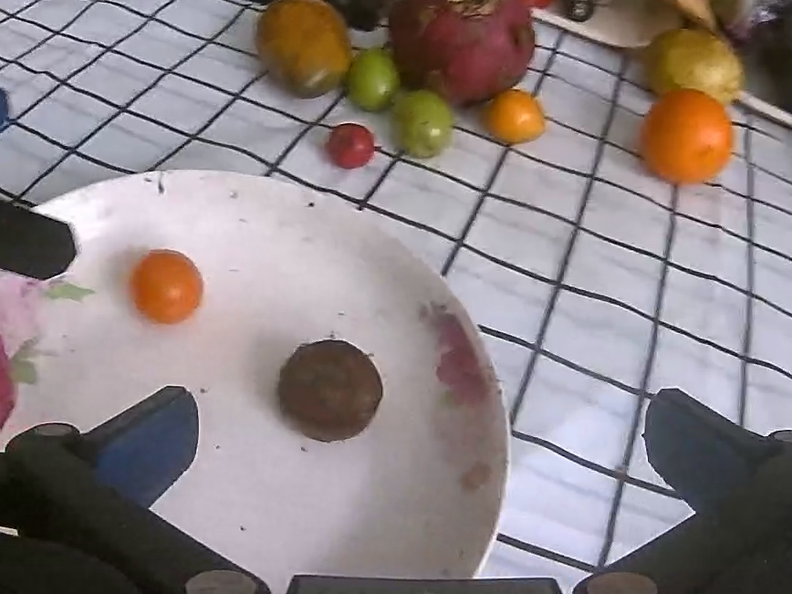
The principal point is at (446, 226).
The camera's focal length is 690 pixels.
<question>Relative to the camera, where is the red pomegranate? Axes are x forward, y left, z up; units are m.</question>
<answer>0.328, -0.017, 0.097</answer>
